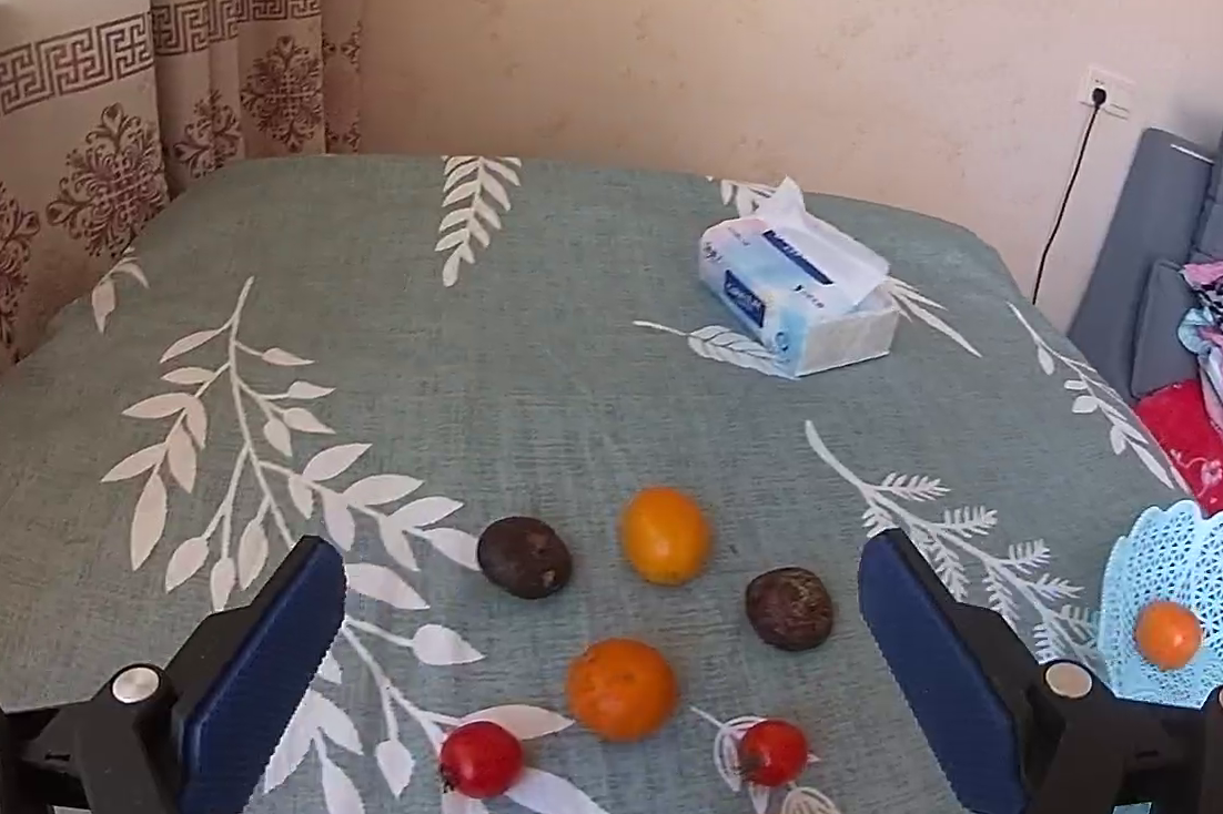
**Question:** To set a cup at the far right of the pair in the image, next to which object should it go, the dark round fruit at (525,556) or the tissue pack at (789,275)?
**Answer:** the tissue pack

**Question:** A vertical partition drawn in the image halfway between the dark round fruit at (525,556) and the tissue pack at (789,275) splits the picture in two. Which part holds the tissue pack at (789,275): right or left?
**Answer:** right

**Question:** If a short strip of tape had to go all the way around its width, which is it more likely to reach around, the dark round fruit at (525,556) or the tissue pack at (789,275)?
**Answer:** the dark round fruit

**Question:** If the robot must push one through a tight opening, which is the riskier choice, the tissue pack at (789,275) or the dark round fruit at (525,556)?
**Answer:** the tissue pack

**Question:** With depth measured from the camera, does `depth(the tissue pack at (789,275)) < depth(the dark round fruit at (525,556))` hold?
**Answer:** no

